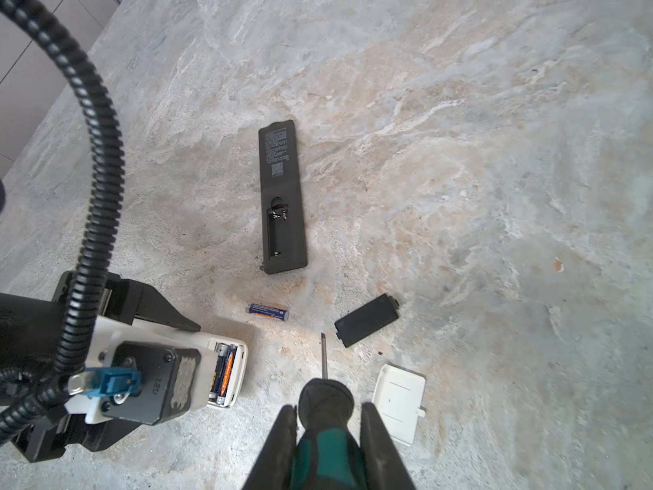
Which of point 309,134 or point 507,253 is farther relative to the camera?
point 309,134

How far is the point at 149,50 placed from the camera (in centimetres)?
48.2

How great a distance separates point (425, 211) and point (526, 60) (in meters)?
0.191

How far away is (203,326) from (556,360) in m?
0.310

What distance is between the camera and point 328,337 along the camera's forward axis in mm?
247

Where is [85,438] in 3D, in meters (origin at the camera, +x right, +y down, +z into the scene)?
(-0.155, 0.116, 0.165)

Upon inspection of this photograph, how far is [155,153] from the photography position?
0.390 meters

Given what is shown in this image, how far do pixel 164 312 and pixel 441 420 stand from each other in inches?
8.85

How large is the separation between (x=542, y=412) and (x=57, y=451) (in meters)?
0.315

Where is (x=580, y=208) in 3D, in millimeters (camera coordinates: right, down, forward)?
(215, -28, 239)

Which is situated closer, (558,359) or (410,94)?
(558,359)

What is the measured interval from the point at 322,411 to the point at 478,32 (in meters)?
0.408

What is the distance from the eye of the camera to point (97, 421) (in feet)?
0.412

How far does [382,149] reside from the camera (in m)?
0.305

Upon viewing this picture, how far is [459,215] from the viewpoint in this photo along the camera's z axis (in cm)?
26.0

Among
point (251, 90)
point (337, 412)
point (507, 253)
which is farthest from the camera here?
point (251, 90)

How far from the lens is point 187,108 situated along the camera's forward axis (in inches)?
16.02

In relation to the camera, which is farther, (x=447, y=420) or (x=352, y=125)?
(x=352, y=125)

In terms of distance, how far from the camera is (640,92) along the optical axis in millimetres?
263

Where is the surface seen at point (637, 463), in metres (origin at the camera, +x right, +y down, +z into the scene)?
(0.204, 0.133, 0.175)

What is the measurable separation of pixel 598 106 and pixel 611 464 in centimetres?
27.7

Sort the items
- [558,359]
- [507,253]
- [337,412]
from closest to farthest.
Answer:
[337,412] < [558,359] < [507,253]

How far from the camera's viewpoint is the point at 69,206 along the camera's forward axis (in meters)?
0.394
